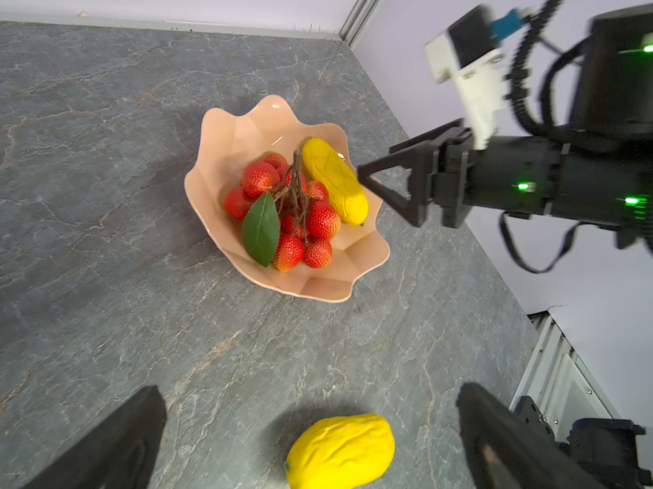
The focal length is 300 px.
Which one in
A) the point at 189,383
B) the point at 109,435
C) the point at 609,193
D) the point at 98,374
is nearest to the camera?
the point at 109,435

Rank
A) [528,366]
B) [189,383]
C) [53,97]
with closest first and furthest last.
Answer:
[189,383], [53,97], [528,366]

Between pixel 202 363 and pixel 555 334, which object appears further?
pixel 555 334

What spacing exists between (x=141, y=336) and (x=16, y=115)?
242 millimetres

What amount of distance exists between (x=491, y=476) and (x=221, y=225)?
0.27 metres

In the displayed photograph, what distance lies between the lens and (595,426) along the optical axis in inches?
14.61

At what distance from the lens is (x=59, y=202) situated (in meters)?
0.26

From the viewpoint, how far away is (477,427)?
0.290 feet

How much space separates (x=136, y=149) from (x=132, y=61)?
130mm

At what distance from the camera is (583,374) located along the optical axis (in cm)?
62.6

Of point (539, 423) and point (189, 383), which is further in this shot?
point (539, 423)

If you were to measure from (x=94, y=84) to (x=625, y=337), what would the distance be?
912 millimetres

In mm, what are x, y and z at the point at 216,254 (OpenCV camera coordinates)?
(-123, 11, 324)

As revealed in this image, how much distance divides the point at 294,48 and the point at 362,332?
0.49 m

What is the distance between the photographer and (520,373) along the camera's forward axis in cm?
52.9

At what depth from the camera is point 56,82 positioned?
299mm

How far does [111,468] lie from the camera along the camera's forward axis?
71 millimetres

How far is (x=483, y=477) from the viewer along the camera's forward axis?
0.287 ft

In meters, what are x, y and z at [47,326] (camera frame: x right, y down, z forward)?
(-0.228, 0.063, 0.227)

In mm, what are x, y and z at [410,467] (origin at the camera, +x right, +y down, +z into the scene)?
(92, 236, 353)

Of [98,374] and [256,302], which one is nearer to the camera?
[98,374]

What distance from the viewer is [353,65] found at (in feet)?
2.10

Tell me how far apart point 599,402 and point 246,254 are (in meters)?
0.72
